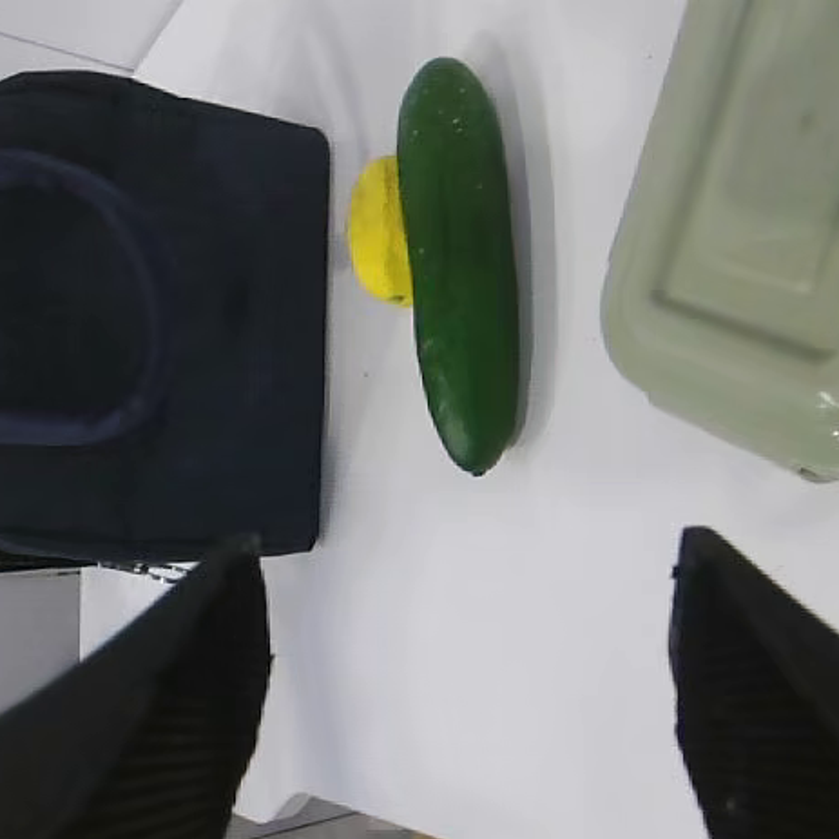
> Taking the bag @ (107,279) as the reference point, is the lemon to the right or to the left in the picture?
[A] right [B] left
A
> which way does the cucumber need to move to get to the bag @ (107,279)? left or right?
[A] left [B] right
A
> Which vertical direction, in this photo, should the gripper move to put distance between itself and the cucumber?
[A] up [B] down
B
> After a forward step of 4.5 in, would the gripper's fingertips sit beyond the lemon?
[A] Yes [B] No
B
> Would a 20 in forward shift leave the gripper's fingertips short of the cucumber?
[A] No [B] Yes
A
